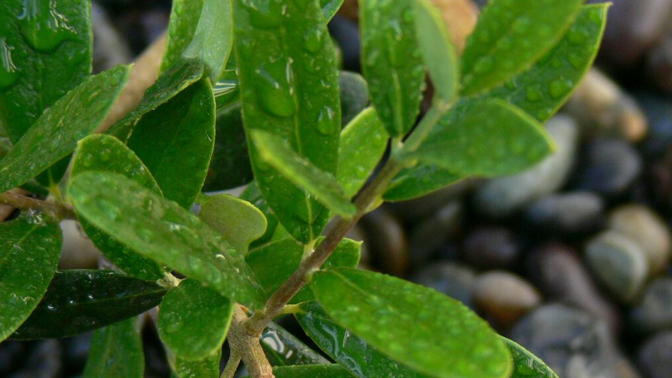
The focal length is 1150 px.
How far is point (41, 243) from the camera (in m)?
0.19
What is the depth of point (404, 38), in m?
0.15
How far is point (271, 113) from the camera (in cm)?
16.5
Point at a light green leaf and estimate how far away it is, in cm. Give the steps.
Pixel: (415, 326)
Edge pixels: (315, 278), (510, 371)
Size in pixels = √((510 - 315)² + (371 - 278)²) = 216 px
Physical size ≈ 2.9 cm
Depth = focal length × physical size / size in pixels = 1150 × 2.9 / 216 = 15.4 cm
